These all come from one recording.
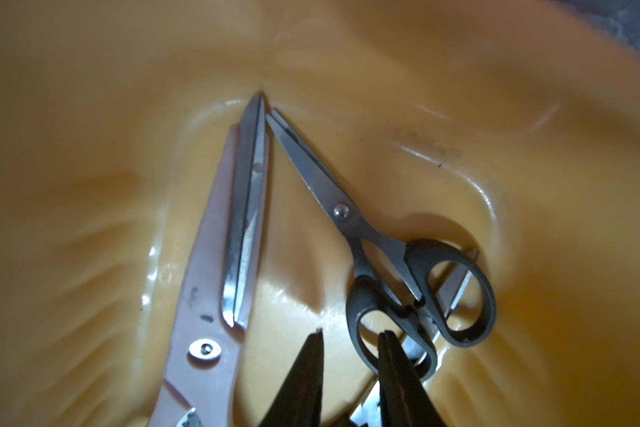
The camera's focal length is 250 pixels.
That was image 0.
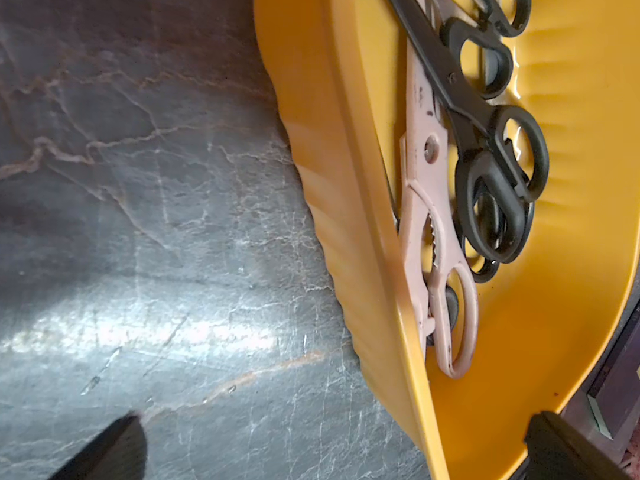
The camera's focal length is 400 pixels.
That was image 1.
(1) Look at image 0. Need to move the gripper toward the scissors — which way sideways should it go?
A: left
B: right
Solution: A
